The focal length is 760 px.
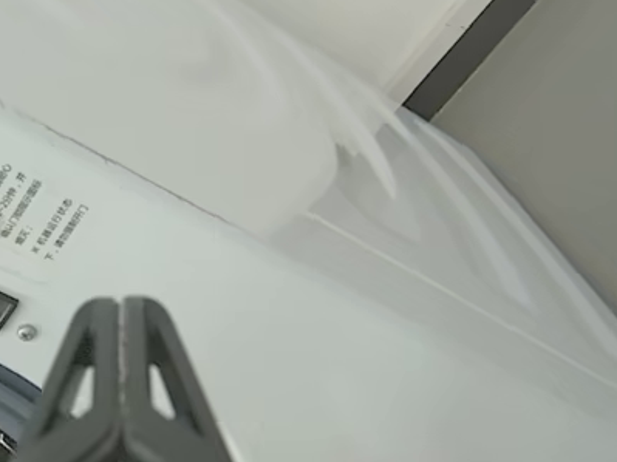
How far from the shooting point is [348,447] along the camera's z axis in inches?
15.83

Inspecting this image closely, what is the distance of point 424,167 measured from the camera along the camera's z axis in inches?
27.22

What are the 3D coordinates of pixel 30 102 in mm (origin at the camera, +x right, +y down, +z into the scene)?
(-104, -50, 280)

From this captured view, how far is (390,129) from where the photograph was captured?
742mm

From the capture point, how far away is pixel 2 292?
328 mm

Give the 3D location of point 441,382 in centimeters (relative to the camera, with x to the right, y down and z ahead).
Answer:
(6.1, 7.3, 39.0)

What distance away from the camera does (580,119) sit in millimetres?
836

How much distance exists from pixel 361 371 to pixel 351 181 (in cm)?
15.8

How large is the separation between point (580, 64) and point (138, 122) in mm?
642

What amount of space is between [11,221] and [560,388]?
0.971ft

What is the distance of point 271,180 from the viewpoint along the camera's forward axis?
1.305 feet

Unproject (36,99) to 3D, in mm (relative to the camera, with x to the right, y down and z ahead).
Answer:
(-104, -52, 286)

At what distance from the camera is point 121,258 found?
12.16 inches

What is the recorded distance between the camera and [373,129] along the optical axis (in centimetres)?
69.0

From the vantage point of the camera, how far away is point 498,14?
96.9cm

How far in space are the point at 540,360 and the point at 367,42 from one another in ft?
1.92
